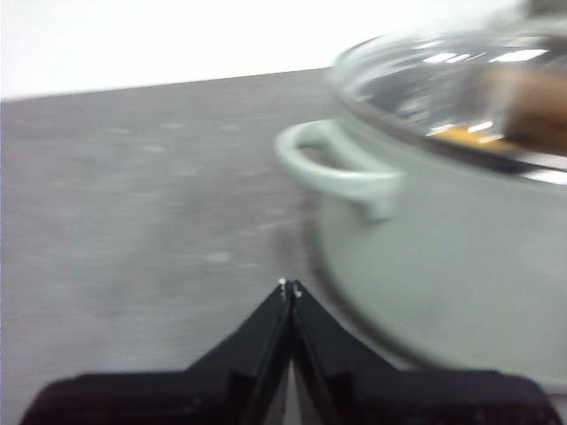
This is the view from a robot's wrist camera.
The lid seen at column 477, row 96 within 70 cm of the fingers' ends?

Yes.

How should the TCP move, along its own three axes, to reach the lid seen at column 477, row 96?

Right 15.5 cm, up 4.5 cm, forward 23.3 cm.

